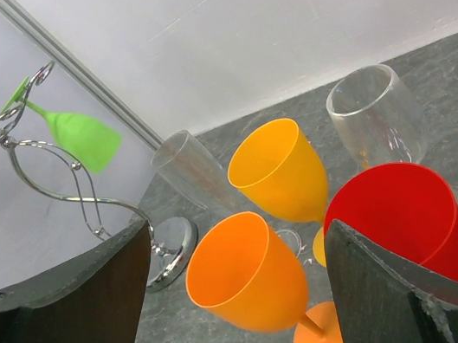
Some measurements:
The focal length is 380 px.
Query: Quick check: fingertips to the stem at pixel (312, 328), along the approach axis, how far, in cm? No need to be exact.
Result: 4 cm.
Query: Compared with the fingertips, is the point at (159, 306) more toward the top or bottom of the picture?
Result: Bottom.
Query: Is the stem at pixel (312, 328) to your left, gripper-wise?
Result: Nope.
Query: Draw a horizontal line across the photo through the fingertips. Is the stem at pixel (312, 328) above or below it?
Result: Below.
